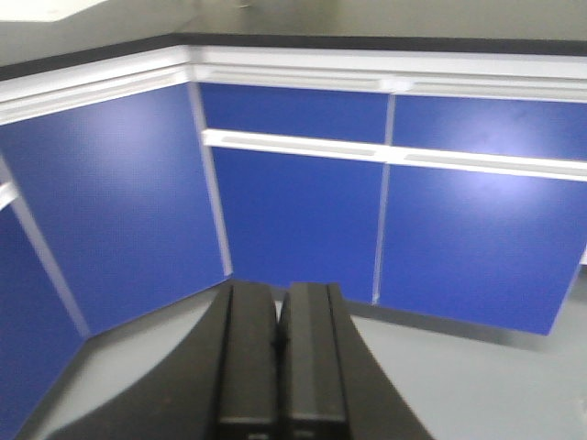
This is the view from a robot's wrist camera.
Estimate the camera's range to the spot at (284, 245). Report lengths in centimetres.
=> 103.4 cm.
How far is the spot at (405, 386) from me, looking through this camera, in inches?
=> 44.8 in.
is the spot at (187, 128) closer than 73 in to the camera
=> Yes.
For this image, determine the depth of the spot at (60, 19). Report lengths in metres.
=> 1.057 m.
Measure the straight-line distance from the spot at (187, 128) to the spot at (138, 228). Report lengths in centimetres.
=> 24.0 cm.
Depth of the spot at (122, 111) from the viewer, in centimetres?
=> 84.7 cm.
